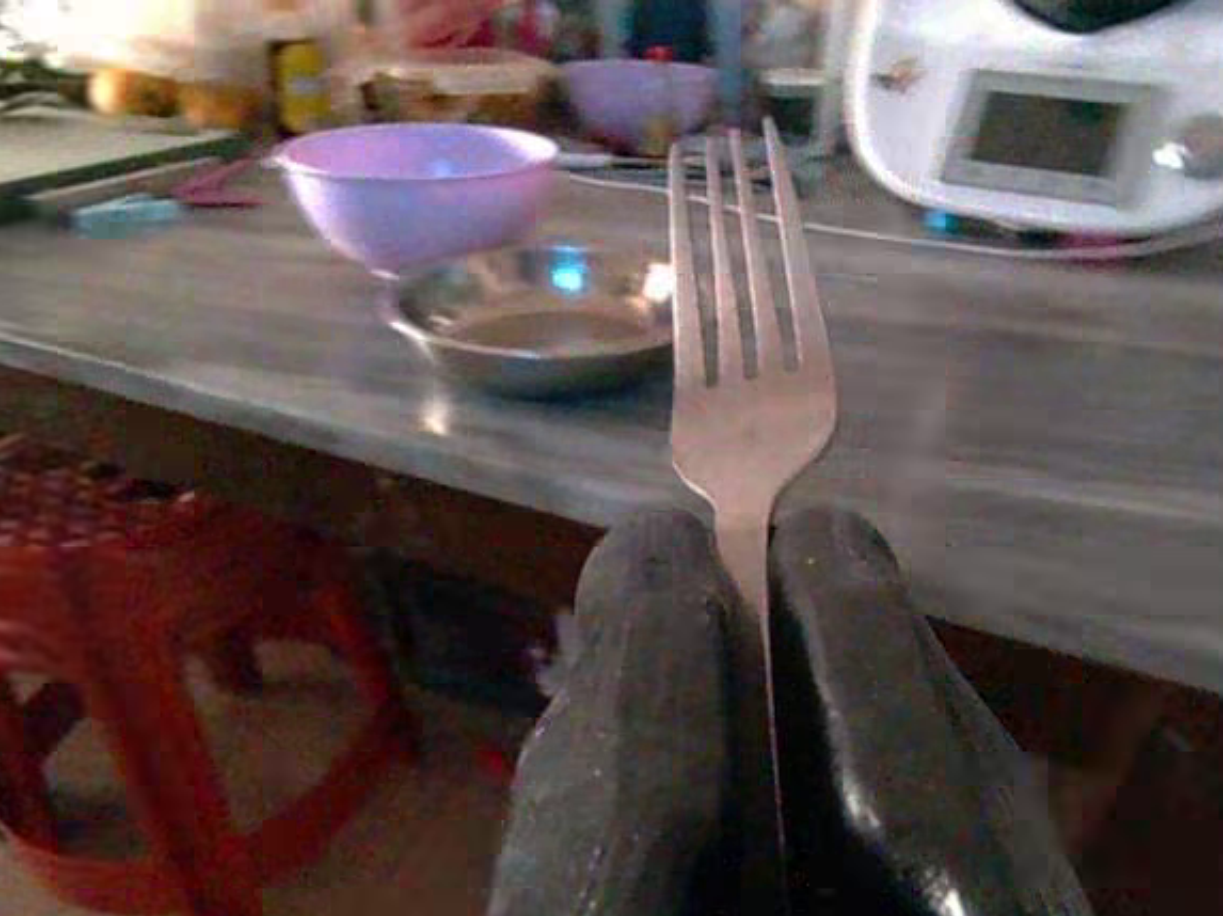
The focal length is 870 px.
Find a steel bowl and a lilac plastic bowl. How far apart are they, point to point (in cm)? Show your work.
Steel bowl: at (547, 319), depth ≈ 38.9 cm
Lilac plastic bowl: at (400, 197), depth ≈ 40.0 cm
Offset in the image plane ≈ 9.2 cm
Depth offset = 40.0 - 38.9 = 1.1 cm
Total distance = √(offset in the image plane² + depth offset²) = √(9.2² + 1.1²) = 9.3 cm
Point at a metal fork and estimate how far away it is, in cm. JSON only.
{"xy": [750, 417], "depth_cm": 11.4}
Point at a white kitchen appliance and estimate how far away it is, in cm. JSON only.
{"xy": [1068, 116], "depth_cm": 53.8}
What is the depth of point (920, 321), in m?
0.442
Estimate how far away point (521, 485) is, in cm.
30.7
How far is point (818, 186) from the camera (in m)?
0.656
